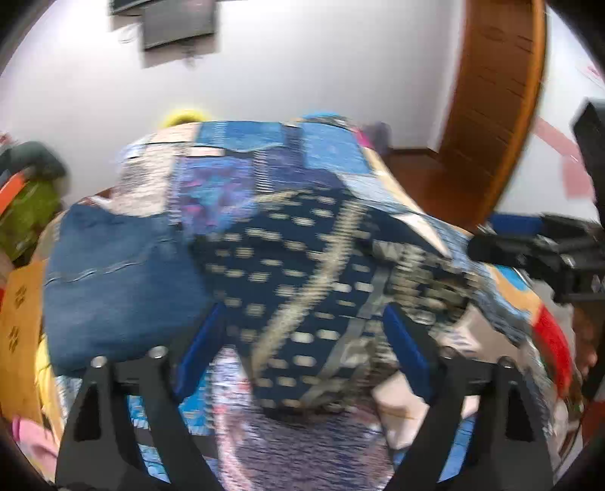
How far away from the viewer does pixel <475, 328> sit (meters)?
It's roughly 0.20 m from the lens.
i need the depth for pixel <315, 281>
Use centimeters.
It's 22 cm away.
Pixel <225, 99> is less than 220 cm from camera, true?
Yes.
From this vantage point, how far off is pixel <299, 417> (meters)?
0.18 m from the camera.
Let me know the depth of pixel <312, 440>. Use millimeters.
Pixel <312, 440> sits about 160 mm away.
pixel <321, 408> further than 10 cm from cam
Yes.
